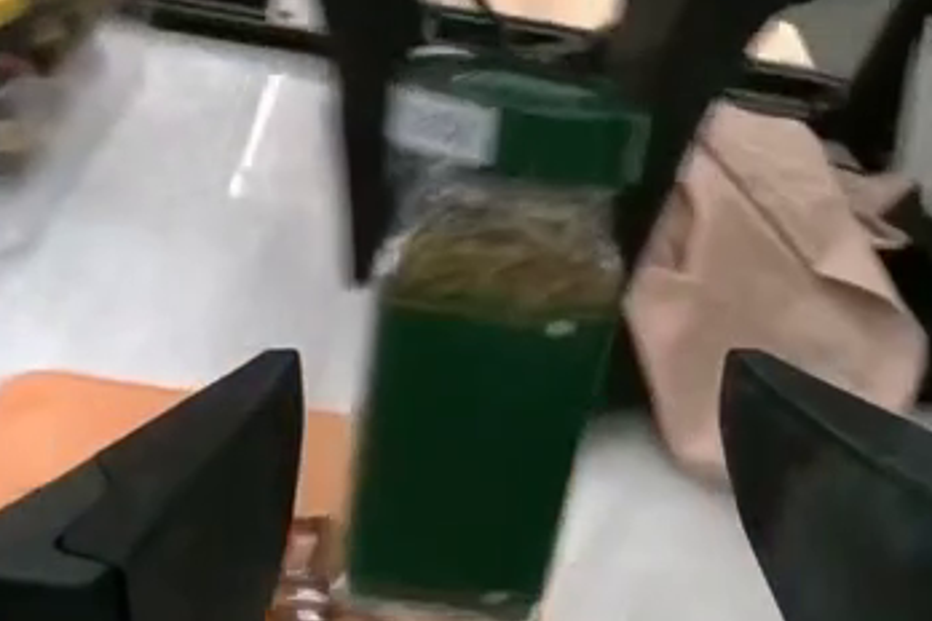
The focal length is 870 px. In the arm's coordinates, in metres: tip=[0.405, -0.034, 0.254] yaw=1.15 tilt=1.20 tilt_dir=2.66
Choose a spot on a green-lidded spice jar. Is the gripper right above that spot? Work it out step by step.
Green-lidded spice jar: pixel (486, 384)
Spot straight below the gripper: below the image
Error right in the image ≈ 0.000 m
Error up in the image ≈ 0.021 m
Image right, in the arm's axes = (cos(yaw), sin(yaw)) = (cos(1.15), sin(1.15)) = (0.408, 0.913)
Image up, in the arm's axes = (-sin(yaw), cos(yaw)) = (-0.913, 0.408)
Move = error right · image right + error up · image up = 0.000 · (0.408, 0.913) + 0.021 · (-0.913, 0.408) = (-0.019, 0.009) m
Goal = tip + move = (0.405, -0.034) + (-0.019, 0.009) = (0.386, -0.025) m
Length of the move = √((-0.019)² + 0.009²) = 0.021 m
Lined up (within 0.02 m)? 0.021 ≥ 0.02, so no
